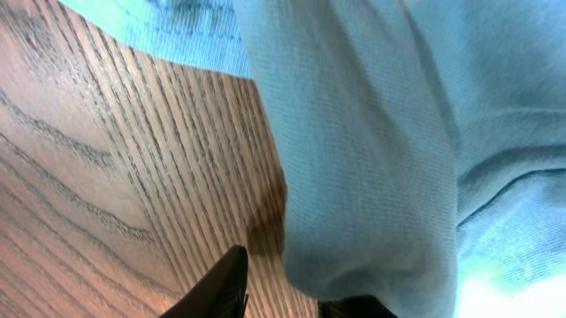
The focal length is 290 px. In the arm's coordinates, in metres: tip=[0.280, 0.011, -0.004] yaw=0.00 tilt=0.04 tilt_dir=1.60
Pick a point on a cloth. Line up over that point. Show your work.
Cloth: pixel (411, 87)
Spot straight below the gripper: (281, 246)
Error right in the picture ~ 0.033 m
Error up in the picture ~ 0.057 m
Picture right, in the arm's axes = (cos(yaw), sin(yaw)) = (cos(0.00), sin(0.00)) = (1.000, 0.000)
Picture up, in the arm's axes = (-sin(yaw), cos(yaw)) = (0.000, 1.000)
Move = error right * picture right + error up * picture up = 0.033 * (1.000, 0.000) + 0.057 * (0.000, 1.000) = (0.033, 0.057) m
New position = tip + move = (0.280, 0.011) + (0.033, 0.057) = (0.313, 0.068) m
Length of the move = sqrt(0.033**2 + 0.057**2) = 0.066 m
Lined up to begin with (within 0.02 m)? 0.066 >= 0.02, so no
